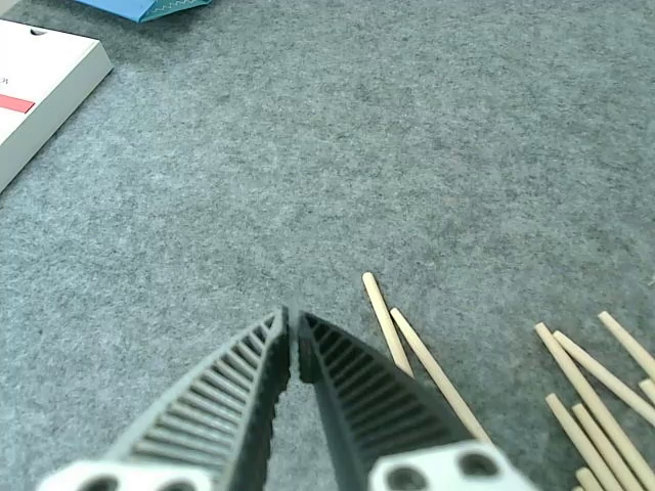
proximity winner the spot at column 523, row 133 vs the spot at column 520, row 244	the spot at column 520, row 244
closer to camera (the grey table @ column 431, row 154 vs the spot at column 398, row 446)	the spot at column 398, row 446
nearer the camera, the white box @ column 35, row 87 or the spot at column 85, row 31	the white box @ column 35, row 87
the spot at column 66, row 176 distance from viewpoint	11.0 inches
depth reading for the spot at column 387, row 62	12.3 inches
viewer distance to the spot at column 150, row 126	11.7 inches
